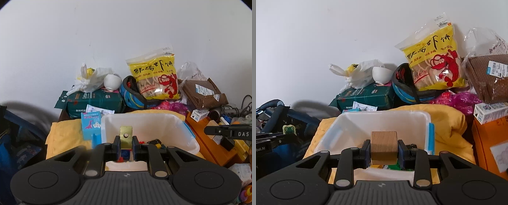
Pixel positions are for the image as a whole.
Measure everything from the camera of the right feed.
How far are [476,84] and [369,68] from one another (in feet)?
1.495

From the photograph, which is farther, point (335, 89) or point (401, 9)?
point (335, 89)

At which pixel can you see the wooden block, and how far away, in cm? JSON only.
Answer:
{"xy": [384, 147], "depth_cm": 11.9}

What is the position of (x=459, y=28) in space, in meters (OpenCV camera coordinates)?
(0.340, -0.336, 0.473)

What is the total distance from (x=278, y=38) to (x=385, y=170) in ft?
3.711

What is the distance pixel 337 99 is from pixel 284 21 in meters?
0.731

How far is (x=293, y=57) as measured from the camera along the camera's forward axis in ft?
2.637

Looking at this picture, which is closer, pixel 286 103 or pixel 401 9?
pixel 401 9

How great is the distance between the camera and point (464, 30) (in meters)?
0.470

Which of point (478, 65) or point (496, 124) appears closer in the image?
point (496, 124)

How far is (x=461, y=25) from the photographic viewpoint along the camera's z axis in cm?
46.2

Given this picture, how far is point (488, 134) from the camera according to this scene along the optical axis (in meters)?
0.267

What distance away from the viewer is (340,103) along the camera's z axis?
66.2cm

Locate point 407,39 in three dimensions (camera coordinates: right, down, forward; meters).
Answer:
(0.114, -0.284, 0.563)

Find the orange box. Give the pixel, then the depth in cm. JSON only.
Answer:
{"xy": [485, 137], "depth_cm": 27.7}

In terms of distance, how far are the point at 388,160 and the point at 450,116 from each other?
1.078 feet

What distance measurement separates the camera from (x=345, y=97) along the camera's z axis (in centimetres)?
64.4

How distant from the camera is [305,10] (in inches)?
23.15

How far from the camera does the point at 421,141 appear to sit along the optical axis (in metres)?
0.385
